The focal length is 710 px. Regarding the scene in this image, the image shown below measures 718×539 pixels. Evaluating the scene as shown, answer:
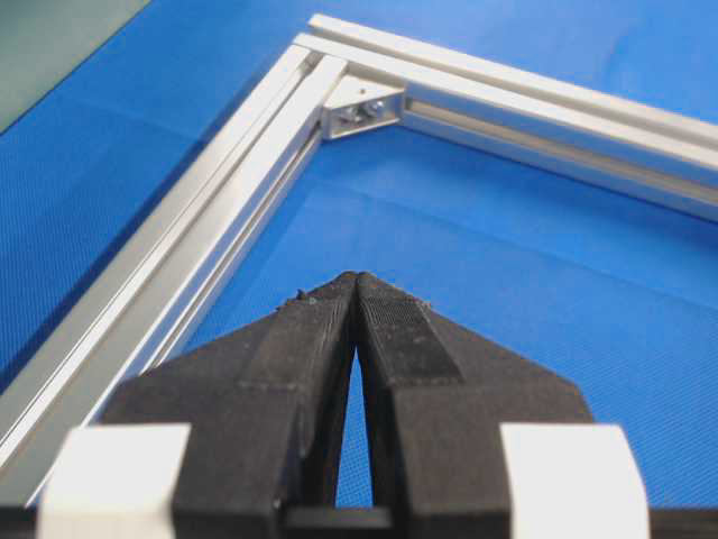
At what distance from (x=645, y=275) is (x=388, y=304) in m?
0.188

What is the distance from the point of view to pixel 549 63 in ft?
1.198

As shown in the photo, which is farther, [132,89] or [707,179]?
[132,89]

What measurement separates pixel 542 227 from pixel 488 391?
22.5cm

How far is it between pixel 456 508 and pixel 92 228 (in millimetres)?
245

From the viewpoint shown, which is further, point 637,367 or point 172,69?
point 172,69

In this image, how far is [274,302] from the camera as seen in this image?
258mm

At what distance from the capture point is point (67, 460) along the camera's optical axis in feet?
0.215

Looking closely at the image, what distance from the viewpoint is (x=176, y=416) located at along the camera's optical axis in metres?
0.072

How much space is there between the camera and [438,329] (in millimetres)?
103

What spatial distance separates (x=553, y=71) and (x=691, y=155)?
108 mm

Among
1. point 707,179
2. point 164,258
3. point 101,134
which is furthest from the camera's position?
point 101,134

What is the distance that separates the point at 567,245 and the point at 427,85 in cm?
8.7

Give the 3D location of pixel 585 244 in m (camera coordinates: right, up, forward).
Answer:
(0.095, 0.008, 0.284)

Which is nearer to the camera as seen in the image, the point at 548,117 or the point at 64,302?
the point at 64,302

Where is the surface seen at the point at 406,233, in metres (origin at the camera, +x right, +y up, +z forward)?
(0.024, 0.013, 0.283)

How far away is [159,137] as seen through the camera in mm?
314

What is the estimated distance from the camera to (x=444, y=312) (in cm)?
25.9

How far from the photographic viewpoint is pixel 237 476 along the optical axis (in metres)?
0.064

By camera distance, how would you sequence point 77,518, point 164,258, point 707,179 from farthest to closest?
point 707,179, point 164,258, point 77,518

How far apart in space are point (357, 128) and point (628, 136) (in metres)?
0.112

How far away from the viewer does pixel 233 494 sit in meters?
0.062

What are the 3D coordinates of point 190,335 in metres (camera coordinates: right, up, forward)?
(-0.054, -0.024, 0.246)
